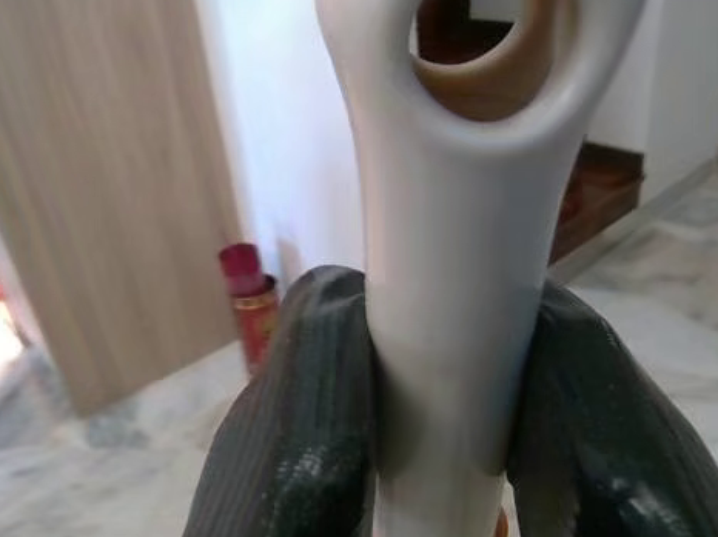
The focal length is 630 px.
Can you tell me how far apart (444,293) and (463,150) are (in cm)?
1.6

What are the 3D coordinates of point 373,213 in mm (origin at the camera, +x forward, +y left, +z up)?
(66, -2, 6)

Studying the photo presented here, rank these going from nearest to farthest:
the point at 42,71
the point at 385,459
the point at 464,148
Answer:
the point at 464,148 < the point at 385,459 < the point at 42,71

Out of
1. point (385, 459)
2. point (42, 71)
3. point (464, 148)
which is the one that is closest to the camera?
point (464, 148)

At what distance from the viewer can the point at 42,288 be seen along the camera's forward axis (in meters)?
1.11

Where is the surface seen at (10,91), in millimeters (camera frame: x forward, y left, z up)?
(984, 537, 274)

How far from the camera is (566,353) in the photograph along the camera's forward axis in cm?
7.0

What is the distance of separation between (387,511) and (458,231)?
4.9cm

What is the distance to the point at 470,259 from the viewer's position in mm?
64

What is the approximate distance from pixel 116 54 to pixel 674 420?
1.16 m

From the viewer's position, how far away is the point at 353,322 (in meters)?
0.07

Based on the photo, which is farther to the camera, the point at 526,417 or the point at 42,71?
the point at 42,71

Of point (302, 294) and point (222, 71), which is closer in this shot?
point (302, 294)

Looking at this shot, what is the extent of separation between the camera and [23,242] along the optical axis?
1.07m

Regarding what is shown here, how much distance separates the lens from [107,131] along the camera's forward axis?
109.4cm

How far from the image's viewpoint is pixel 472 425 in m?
0.08

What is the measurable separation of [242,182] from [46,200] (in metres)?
0.35

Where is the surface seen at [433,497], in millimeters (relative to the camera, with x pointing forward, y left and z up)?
(87, -10, -32)

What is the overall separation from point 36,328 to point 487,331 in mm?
1232

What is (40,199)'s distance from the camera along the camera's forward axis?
106.2cm

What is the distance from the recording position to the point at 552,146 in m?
0.06

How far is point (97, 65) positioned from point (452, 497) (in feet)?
3.69

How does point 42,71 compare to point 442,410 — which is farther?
point 42,71
